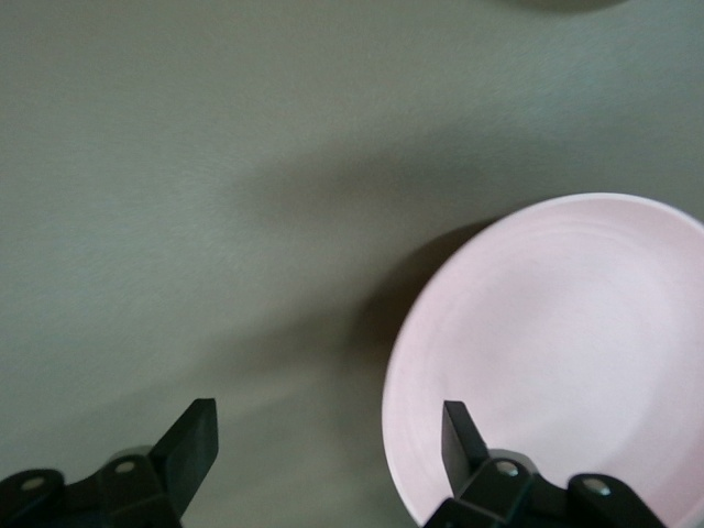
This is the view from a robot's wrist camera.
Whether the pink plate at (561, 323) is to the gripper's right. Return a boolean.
True
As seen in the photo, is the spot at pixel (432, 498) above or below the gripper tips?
Below.
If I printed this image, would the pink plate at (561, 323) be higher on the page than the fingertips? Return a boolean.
True.
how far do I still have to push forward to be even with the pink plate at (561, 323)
Around 2.5 in.
